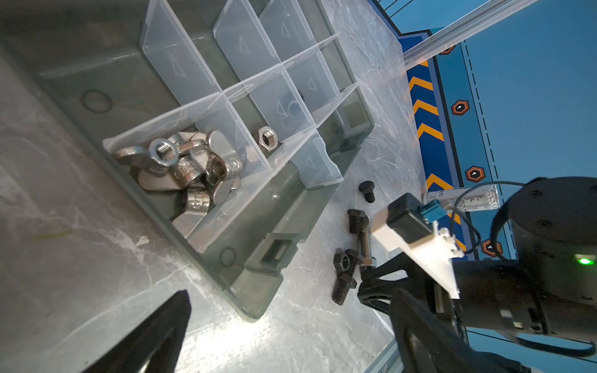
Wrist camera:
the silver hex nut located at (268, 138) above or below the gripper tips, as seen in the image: above
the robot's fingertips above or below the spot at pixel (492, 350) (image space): above
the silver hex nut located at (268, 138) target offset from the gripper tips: left: 2.1 cm, up: 2.8 cm, forward: 15.5 cm
